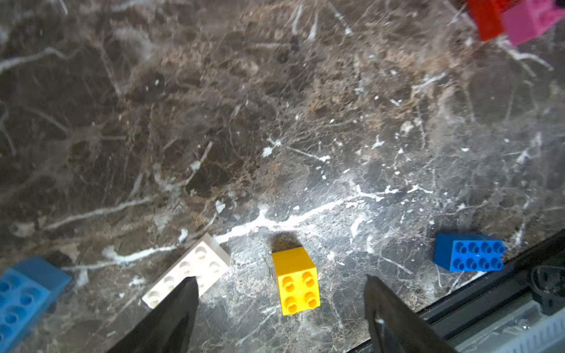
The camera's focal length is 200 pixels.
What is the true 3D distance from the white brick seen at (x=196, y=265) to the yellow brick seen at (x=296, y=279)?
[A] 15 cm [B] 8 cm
B
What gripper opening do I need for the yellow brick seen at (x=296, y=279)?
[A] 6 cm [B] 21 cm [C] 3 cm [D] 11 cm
C
